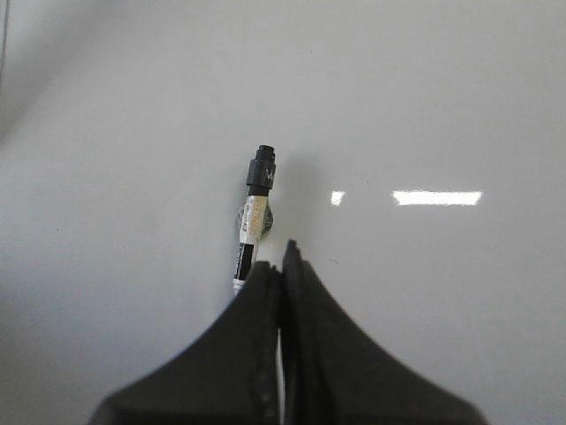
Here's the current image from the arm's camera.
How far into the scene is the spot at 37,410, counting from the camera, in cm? 36.8 cm
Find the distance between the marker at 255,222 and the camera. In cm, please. 34.1 cm
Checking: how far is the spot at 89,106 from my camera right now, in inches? 14.8 in
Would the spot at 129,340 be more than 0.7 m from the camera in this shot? No
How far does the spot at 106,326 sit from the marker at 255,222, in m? 0.156 m
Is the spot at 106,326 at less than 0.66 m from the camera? Yes
